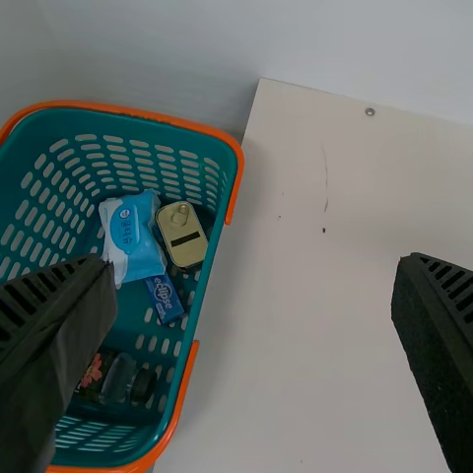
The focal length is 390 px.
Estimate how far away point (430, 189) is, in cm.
53.0
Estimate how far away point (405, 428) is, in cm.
40.6
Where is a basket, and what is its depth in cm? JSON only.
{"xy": [65, 157], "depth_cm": 50.7}
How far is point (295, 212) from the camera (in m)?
0.492
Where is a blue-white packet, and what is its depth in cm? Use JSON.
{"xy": [130, 246], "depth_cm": 53.4}
